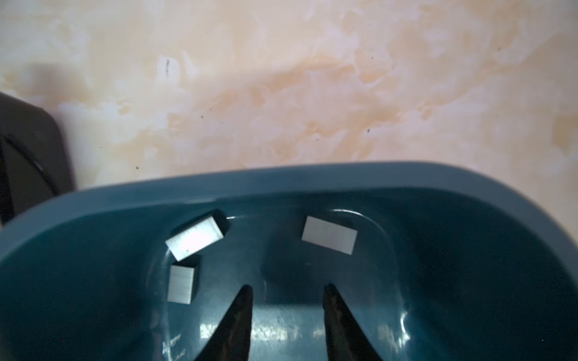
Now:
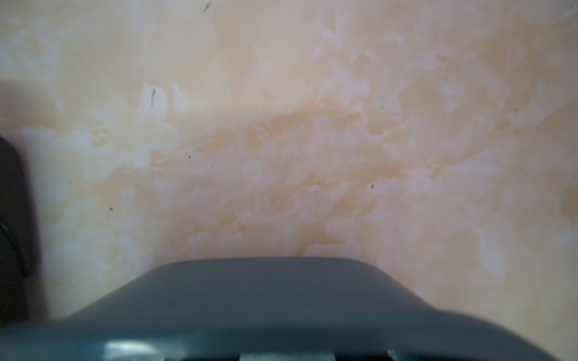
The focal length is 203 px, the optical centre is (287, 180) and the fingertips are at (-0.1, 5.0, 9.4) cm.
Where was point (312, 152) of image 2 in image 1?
[310, 103]
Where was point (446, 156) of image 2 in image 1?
[435, 97]
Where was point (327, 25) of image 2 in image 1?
out of view
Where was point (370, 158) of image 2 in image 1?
[364, 105]
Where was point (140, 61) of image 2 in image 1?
[154, 36]
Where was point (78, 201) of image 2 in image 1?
[109, 163]
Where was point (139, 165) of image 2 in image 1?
[159, 127]
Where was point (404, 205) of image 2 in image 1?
[399, 145]
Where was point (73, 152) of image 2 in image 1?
[103, 120]
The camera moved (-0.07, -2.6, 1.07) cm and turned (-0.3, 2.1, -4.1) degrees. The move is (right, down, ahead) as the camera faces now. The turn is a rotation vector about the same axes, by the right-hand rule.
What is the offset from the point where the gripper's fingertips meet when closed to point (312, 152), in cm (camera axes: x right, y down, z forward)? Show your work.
In image 1: (310, 103)
Lens distortion: small
Without the rotation = (310, 103) rotated by (0.3, -2.1, 4.1) degrees = (308, 104)
Parallax in y = 104 − 152 = -48 px
Pixels from centre = 104 − 180 = -76 px
Depth = (focal length × move down − pixels from centre × move ahead) / parallax = (203 × (-2.6) − (-76) × 1.07) / (-48) = (-527.8 − (-81.32)) / (-48) = -446.48 / (-48) = 9.3 cm
Right of the camera = (x − centre x) × depth / focal length = (312 − 287) × 9.3 / 203 = 1.1 cm
Down from the camera = (y − centre y) × depth / focal length = (152 − 180) × 9.3 / 203 = -1.3 cm
From the fingertips = (right, down, depth) − fingertips = (1.1, -1.3, 9.3) − (-0.1, 5.0, 9.4) = (1.2, -6.3, -0.1) cm
Between the fingers? no
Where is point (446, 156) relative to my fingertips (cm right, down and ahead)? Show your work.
In image 1: (435, 97)
Lens distortion: small, but non-square pixels can throw off triangulation
Depth by eye ≈ 10.4 cm
Right of the camera = (x − centre x) × depth / focal length = (446 − 287) × 10.4 / 203 = 8.1 cm
Down from the camera = (y − centre y) × depth / focal length = (156 − 180) × 10.4 / 203 = -1.2 cm
From the fingertips = (right, down, depth) − fingertips = (8.1, -1.2, 10.4) − (-0.1, 5.0, 9.4) = (8.2, -6.2, 1.0) cm
Between the fingers? no
